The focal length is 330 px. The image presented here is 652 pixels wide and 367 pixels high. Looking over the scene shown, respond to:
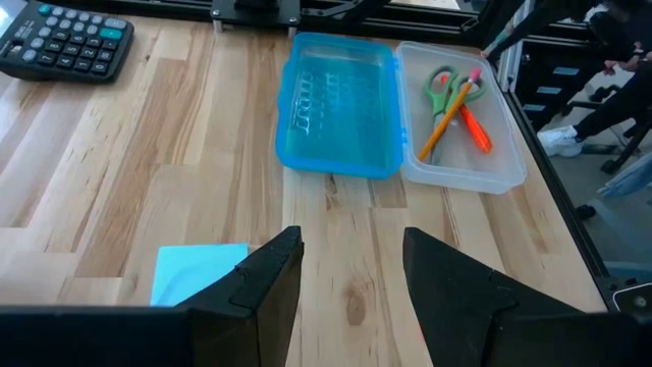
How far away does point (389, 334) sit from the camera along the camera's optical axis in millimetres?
284

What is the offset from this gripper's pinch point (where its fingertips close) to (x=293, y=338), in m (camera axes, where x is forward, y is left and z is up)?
(0.162, 0.039, -0.107)

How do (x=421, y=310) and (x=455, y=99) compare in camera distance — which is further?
(x=455, y=99)

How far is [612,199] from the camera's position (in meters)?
1.299

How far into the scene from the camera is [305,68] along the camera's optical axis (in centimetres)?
45.2

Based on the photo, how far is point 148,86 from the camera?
0.405 meters

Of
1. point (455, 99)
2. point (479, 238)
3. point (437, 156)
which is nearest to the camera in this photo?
point (479, 238)

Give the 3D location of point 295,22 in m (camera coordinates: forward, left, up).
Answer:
(0.480, 0.047, 0.239)

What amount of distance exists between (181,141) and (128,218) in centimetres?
10.2

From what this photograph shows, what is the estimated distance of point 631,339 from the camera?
0.037 m

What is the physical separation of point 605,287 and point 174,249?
0.416 metres

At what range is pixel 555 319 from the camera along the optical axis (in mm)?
46

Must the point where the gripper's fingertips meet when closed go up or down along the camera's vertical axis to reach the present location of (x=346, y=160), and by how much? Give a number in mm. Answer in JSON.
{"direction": "up", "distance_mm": 49}

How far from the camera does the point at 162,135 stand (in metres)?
0.367

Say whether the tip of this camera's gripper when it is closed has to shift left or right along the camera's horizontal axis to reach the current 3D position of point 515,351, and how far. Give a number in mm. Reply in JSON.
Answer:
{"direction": "right", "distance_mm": 21}

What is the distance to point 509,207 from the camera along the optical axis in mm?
374

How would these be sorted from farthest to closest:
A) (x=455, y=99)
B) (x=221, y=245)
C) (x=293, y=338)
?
(x=455, y=99) → (x=221, y=245) → (x=293, y=338)

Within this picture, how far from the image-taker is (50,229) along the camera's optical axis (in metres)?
0.293

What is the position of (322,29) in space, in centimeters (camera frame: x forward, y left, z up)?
(50.8, 0.9, 24.4)

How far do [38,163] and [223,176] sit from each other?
0.598ft

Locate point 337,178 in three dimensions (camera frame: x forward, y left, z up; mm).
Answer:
(365, -10, 9)

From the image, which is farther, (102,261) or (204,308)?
(102,261)

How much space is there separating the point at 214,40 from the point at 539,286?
50.7cm

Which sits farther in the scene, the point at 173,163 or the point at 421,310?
the point at 173,163

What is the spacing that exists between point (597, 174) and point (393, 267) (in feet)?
5.528

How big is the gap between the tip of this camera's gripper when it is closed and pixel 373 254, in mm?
220

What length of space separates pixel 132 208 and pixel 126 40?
0.827ft
